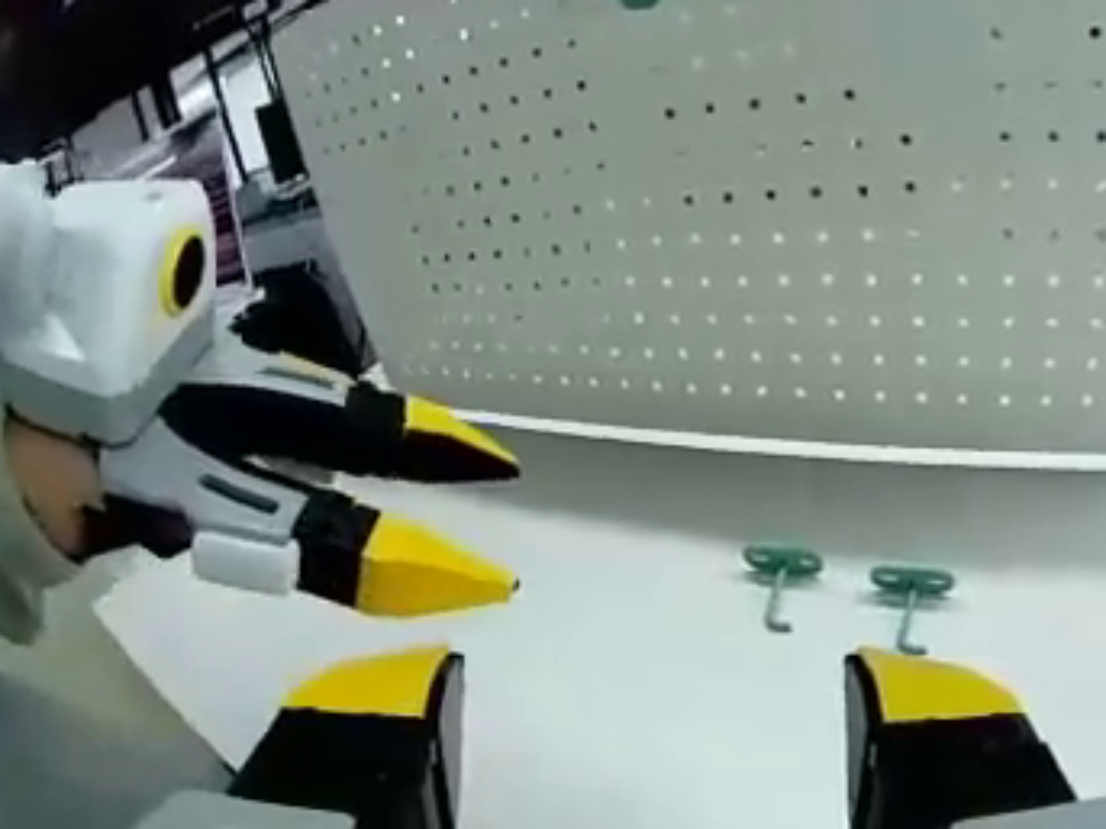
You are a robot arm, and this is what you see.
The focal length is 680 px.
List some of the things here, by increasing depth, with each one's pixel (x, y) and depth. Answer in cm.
- green hook: [914, 585], 30.7 cm
- green hook: [775, 566], 34.8 cm

